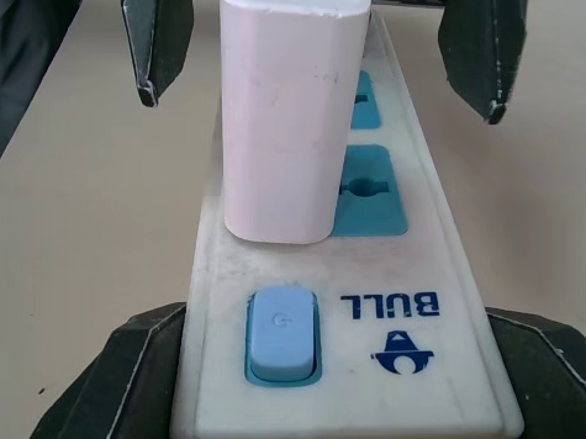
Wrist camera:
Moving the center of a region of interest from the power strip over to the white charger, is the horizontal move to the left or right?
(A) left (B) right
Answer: A
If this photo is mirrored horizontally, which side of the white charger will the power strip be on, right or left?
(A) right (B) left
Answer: B
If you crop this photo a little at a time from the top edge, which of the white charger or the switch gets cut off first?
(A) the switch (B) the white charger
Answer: B
